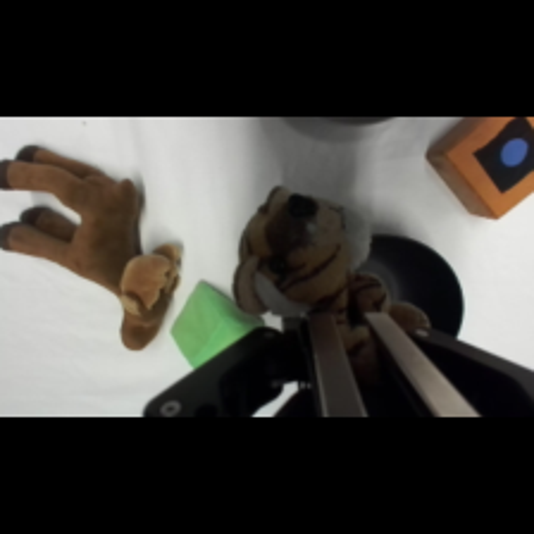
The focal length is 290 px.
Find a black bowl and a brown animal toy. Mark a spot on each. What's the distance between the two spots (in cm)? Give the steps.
Black bowl: at (413, 270), depth: about 31.0 cm
Brown animal toy: at (103, 249), depth: about 28.4 cm
Offset across the image: about 31.9 cm
Depth offset = 31.0 - 28.4 = 2.6 cm
Total distance = sqrt(offset across the image^2 + depth offset^2) = sqrt(31.9^2 + 2.6^2) = 32.0 cm
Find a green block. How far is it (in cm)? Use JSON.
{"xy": [210, 320], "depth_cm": 31.9}
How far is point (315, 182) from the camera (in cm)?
31.0
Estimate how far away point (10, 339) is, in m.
0.373
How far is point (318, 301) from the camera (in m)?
0.118
